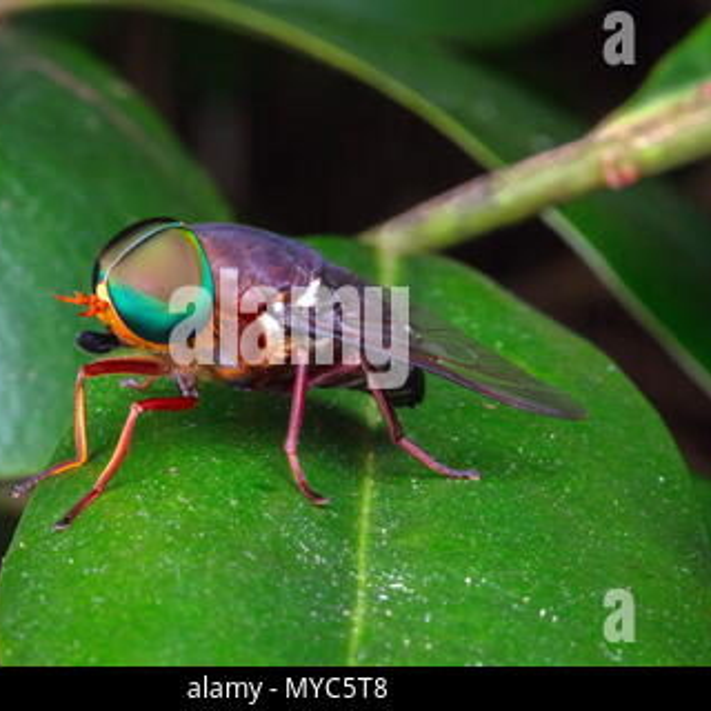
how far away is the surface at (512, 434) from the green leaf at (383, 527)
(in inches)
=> 0.3 inches
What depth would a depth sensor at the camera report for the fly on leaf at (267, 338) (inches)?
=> 2.6 inches
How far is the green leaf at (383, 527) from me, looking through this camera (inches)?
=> 2.4 inches
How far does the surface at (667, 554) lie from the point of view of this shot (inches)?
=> 2.4 inches
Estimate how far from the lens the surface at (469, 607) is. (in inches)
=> 2.3 inches
